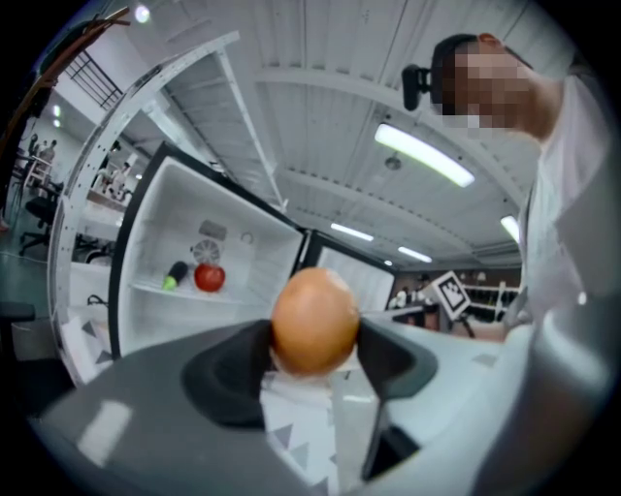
* **straight-line distance the orange seen at (314, 320) to pixel (344, 128):** 2.130 m.
* **the orange seen at (314, 320) depth:** 0.072 m.
* **pixel (376, 331) → pixel (290, 169) length:** 3.148 m.
